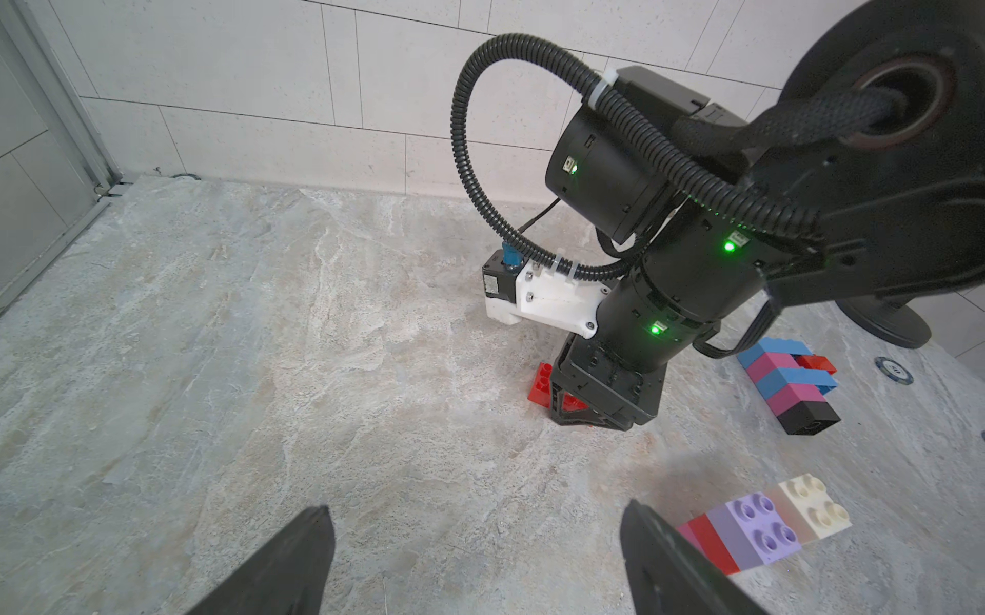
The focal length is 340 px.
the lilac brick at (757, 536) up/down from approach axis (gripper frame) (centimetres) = 10.7 down
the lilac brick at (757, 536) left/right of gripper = right
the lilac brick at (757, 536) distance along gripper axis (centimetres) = 6.3
